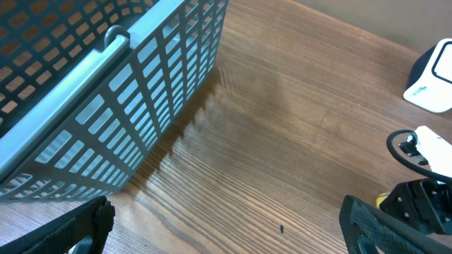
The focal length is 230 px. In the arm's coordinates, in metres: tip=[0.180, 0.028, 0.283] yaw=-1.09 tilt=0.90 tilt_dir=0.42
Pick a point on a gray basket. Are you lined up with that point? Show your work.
Gray basket: pixel (85, 127)
Where the gripper would land if lowered vertically: (210, 228)
Gap right in the picture ≈ -0.109 m
Gap up in the picture ≈ 0.068 m
Picture right, in the arm's axes = (cos(yaw), sin(yaw)) = (cos(-1.09), sin(-1.09)) = (0.462, -0.887)
Picture up, in the arm's axes = (-sin(yaw), cos(yaw)) = (0.887, 0.462)
Move = gap right × picture right + gap up × picture up = -0.109 × (0.462, -0.887) + 0.068 × (0.887, 0.462) = (0.010, 0.128) m
Goal = tip + move = (0.180, 0.028) + (0.010, 0.128) = (0.190, 0.156) m
Length of the move = √(0.010² + 0.128²) = 0.128 m
Lined up (within 0.02 m)? 0.128 ≥ 0.02, so no
